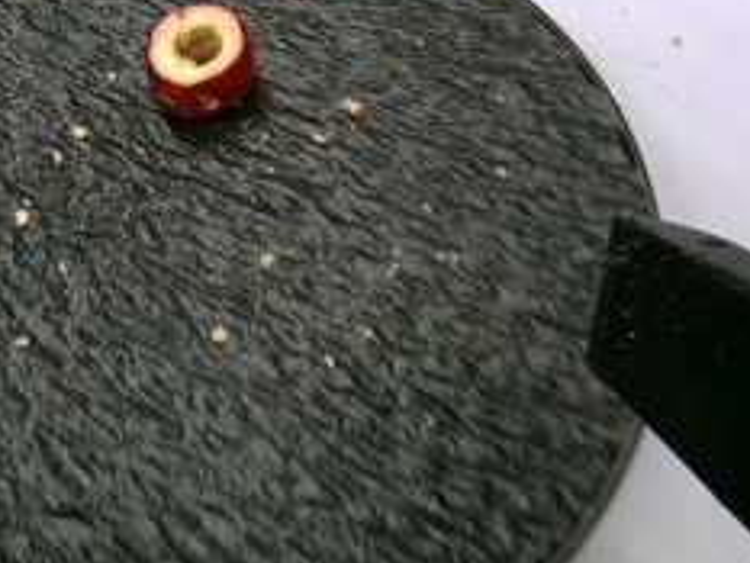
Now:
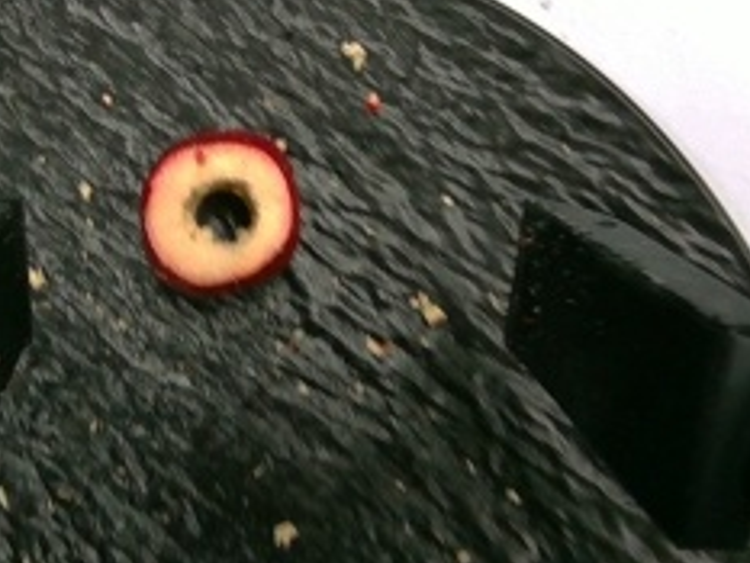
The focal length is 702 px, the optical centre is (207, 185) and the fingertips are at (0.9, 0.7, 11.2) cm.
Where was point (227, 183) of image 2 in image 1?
[200, 28]
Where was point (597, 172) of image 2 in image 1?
[450, 0]
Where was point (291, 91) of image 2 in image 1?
out of view
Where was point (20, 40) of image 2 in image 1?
out of view
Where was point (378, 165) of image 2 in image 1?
[306, 28]
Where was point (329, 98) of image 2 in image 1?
out of view
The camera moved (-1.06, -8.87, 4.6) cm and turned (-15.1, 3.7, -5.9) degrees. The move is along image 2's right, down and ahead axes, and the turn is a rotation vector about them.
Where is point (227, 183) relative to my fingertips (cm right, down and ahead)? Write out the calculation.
Same point in image 1: (200, 28)
Lens distortion: small
Without the rotation = (200, 28) rotated by (15.1, -3.7, 5.9) degrees = (179, -186)
Disparity in y = -186 - 183 = -369 px
Pixels from centre = -186 - 185 = -371 px
Depth = (focal length · move down - pixels from centre · move ahead) / disparity = (702 · (-8.87) - (-371) · 4.6) / (-369) = (-6226.74 - (-1706.6)) / (-369) = -4520.14 / (-369) = 12.2 cm
Right of the camera = (x - centre x) · depth / focal length = (227 - 207) · 12.2 / 702 = 0.3 cm
Down from the camera = (y - centre y) · depth / focal length = (183 - 185) · 12.2 / 702 = 0.0 cm
Offset = (right, down, depth) - fingertips = (0.3, 0.0, 12.2) - (0.9, 0.7, 11.2) = (-0.6, -0.7, 1.0) cm
Between the fingers? maybe
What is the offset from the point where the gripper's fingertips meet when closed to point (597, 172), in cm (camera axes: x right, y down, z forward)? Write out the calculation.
Same point in image 1: (450, 0)
Lens distortion: small
Without the rotation = (450, 0) rotated by (15.1, -3.7, 5.9) degrees = (452, -183)
Disparity in y = -183 - 172 = -355 px
Pixels from centre = -183 - 185 = -368 px
Depth = (focal length · move down - pixels from centre · move ahead) / disparity = (702 · (-8.87) - (-368) · 4.6) / (-355) = (-6226.74 - (-1692.8)) / (-355) = -4533.94 / (-355) = 12.8 cm
Right of the camera = (x - centre x) · depth / focal length = (597 - 207) · 12.8 / 702 = 7.1 cm
Down from the camera = (y - centre y) · depth / focal length = (172 - 185) · 12.8 / 702 = -0.2 cm
Offset = (right, down, depth) - fingertips = (7.1, -0.2, 12.8) - (0.9, 0.7, 11.2) = (6.2, -0.9, 1.6) cm
Between the fingers? no
